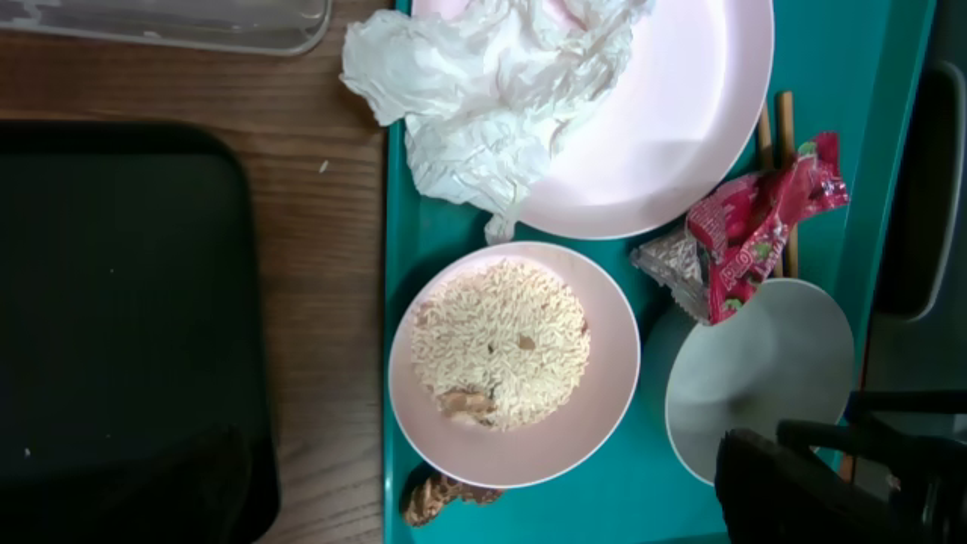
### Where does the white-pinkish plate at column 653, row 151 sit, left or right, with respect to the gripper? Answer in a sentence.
From the hand's current position, the white-pinkish plate at column 653, row 151 is to the right.

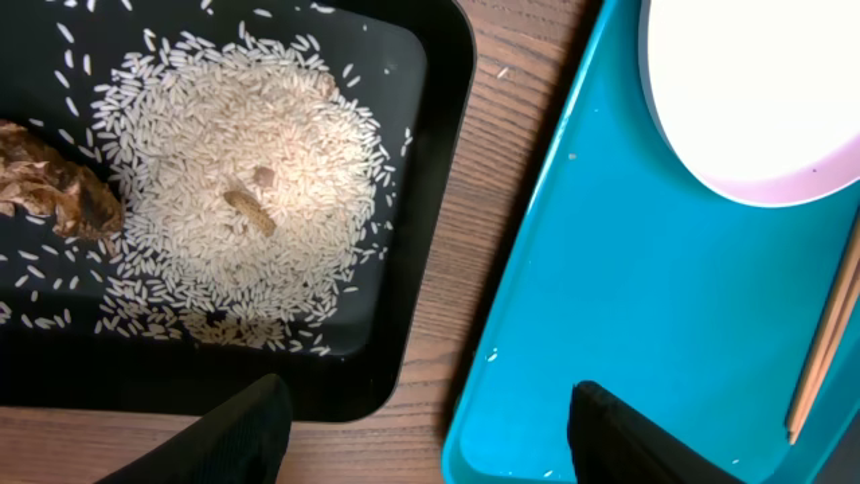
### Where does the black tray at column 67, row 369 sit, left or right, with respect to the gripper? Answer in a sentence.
From the hand's current position, the black tray at column 67, row 369 is to the left.

